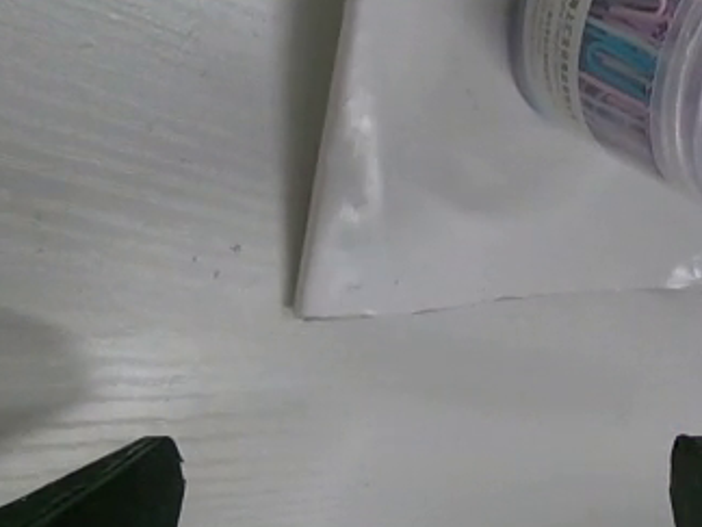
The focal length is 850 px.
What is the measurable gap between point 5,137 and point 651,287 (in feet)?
0.637

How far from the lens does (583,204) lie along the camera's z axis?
234mm

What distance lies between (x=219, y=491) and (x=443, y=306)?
2.74 inches

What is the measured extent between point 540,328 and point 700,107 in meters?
0.099

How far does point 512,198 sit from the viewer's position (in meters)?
0.216

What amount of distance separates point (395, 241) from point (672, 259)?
117mm

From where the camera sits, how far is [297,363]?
0.188 meters

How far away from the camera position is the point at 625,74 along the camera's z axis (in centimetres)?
15.7

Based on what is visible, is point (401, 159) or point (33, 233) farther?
point (401, 159)

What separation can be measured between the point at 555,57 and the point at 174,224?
83 millimetres

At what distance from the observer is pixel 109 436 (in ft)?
0.545

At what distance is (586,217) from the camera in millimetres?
236

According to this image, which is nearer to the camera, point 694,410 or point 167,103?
point 167,103

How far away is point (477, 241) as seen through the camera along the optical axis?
0.213 meters

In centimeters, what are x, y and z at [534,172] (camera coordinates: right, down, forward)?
(4.7, -2.3, 21.8)

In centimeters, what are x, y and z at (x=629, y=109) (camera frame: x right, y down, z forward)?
(5.3, -2.9, 15.9)

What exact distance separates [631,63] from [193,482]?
12.1cm

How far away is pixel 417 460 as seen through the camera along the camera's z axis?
0.219 m

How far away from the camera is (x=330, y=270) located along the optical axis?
0.187 meters

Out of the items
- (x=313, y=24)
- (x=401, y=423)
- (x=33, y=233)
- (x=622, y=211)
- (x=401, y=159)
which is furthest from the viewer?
(x=622, y=211)

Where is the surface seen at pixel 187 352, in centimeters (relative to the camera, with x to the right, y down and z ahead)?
(-3.2, 1.8, 17.2)

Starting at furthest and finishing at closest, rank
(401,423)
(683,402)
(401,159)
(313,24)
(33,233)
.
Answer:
(683,402) > (401,423) > (401,159) > (313,24) > (33,233)

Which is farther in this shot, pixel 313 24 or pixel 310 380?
pixel 310 380
